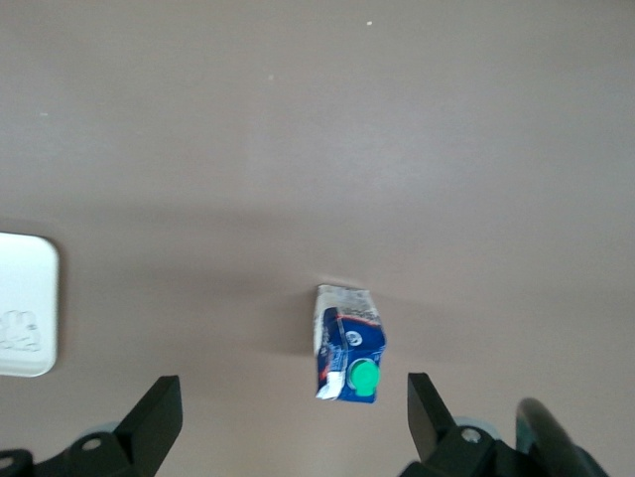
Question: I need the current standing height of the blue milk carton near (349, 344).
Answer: It's 20.2 cm tall.

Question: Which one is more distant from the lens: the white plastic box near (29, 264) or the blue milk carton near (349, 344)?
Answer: The white plastic box sits farther back.

